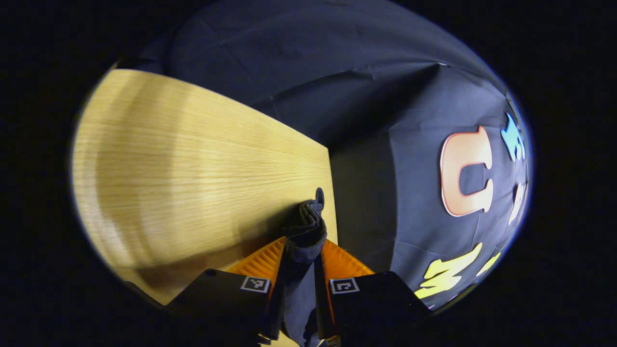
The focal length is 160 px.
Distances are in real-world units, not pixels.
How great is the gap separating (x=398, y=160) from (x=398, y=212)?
6.34 inches

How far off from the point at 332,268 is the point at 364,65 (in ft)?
1.661

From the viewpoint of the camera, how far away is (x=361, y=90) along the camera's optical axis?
37.7 centimetres

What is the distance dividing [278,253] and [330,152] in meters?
0.391

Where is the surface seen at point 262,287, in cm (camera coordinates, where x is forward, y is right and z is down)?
(5.6, -2.3, 6.4)

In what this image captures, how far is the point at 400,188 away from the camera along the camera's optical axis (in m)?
0.359

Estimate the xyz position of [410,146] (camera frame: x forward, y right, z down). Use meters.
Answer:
(0.341, 0.276, -0.092)

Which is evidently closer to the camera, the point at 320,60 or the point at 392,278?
the point at 392,278

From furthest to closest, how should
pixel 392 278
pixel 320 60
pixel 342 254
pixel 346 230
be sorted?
pixel 346 230, pixel 320 60, pixel 342 254, pixel 392 278

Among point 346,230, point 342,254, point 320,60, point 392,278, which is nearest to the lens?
point 392,278

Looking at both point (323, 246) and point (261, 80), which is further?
point (261, 80)

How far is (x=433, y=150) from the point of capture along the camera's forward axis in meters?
0.318

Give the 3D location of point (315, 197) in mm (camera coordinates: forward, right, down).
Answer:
(314, 14, 48)

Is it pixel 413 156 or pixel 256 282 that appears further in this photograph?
pixel 413 156

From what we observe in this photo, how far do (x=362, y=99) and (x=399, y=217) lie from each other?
15.79 inches

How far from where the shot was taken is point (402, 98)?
13.03 inches

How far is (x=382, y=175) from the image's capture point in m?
0.380

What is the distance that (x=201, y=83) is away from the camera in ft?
0.959

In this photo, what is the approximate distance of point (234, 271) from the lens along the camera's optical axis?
0.076m

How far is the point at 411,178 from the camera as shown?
34.6 cm

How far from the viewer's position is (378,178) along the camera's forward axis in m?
0.386

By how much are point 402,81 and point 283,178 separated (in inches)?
18.71

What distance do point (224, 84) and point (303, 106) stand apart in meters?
0.268
